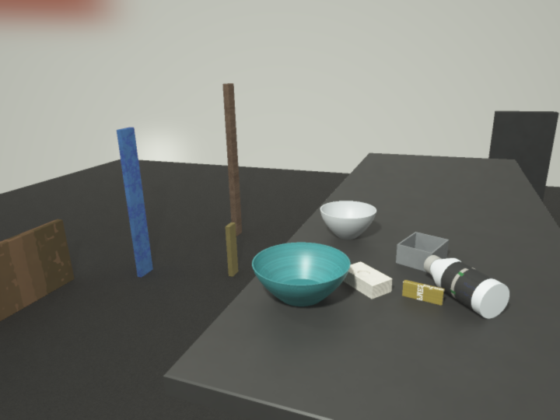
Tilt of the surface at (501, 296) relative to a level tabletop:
90 degrees
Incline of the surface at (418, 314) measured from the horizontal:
0 degrees
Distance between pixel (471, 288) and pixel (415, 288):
8 cm
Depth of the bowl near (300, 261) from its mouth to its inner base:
5 cm
